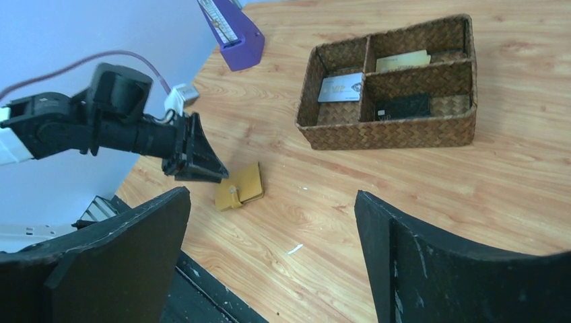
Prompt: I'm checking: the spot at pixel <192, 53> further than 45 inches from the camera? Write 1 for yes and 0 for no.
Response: 0

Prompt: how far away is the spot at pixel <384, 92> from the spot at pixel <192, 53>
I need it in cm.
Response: 64.8 centimeters

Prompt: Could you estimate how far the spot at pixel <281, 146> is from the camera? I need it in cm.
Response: 57.9 centimeters

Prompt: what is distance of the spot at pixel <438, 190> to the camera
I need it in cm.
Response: 40.7 centimeters

